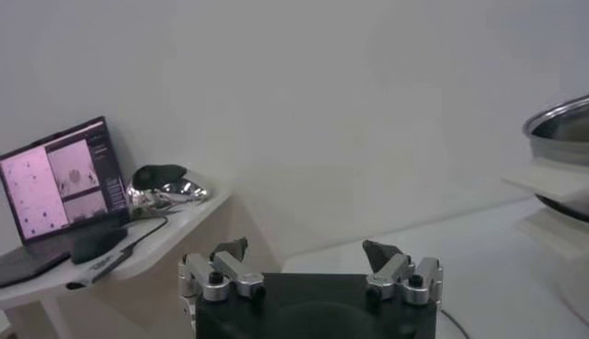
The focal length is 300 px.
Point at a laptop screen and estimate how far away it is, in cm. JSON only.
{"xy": [63, 180], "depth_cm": 77.2}
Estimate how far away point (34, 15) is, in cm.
71.7
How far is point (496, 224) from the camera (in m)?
0.570
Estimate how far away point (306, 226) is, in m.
0.722
